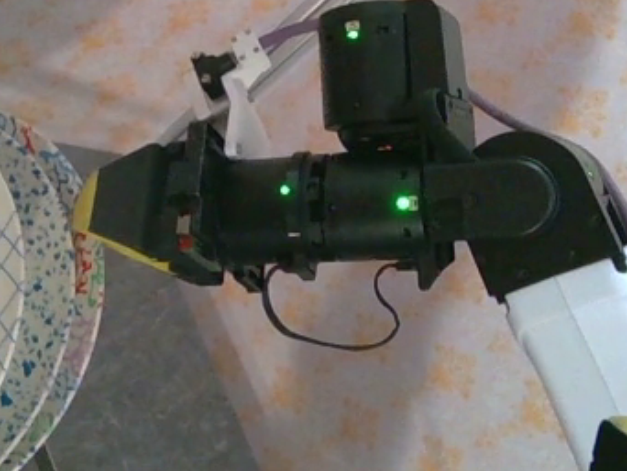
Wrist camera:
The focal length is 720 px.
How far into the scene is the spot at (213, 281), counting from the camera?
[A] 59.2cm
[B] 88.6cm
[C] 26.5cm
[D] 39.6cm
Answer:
[D]
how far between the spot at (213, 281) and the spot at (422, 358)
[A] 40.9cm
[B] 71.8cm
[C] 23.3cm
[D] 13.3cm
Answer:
[A]
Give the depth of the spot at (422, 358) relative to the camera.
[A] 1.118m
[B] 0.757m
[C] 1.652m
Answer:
[B]
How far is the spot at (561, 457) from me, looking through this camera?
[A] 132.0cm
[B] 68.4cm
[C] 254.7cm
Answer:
[B]
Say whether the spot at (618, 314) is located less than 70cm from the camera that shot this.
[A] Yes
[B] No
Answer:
[A]
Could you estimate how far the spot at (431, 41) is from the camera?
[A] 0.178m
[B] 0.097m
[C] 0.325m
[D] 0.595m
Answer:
[C]
